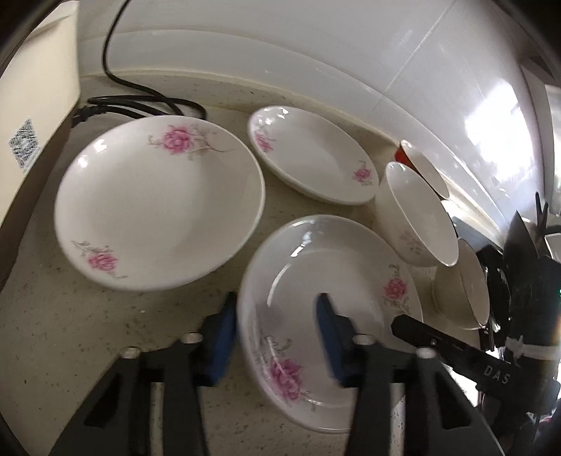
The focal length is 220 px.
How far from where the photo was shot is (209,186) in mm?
153

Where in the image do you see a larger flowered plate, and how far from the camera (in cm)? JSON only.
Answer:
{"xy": [158, 203], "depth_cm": 13.4}

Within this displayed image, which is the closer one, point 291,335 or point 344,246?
point 291,335

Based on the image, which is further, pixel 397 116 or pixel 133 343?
pixel 397 116

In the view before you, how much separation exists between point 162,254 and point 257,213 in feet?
0.215

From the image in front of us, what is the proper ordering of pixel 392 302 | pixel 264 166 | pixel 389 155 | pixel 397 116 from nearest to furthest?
pixel 392 302 < pixel 264 166 < pixel 397 116 < pixel 389 155

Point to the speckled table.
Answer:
(70, 333)

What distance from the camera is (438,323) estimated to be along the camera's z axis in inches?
7.27

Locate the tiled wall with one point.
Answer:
[316, 53]

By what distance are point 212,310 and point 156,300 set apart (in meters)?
0.035

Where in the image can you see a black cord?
(116, 77)

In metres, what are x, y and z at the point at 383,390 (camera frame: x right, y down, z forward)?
(0.032, 0.045, 0.047)

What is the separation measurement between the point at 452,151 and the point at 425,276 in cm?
28.3

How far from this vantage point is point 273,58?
0.180 m

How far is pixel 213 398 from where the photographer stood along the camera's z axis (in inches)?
3.69

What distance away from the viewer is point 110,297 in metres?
0.097

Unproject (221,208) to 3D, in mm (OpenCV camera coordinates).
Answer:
(-39, -21, 142)

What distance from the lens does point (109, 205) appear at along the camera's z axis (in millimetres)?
117

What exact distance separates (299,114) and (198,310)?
0.763 feet

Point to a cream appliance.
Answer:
(32, 116)

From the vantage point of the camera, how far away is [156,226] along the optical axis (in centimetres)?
12.7

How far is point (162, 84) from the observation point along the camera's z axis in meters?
0.176
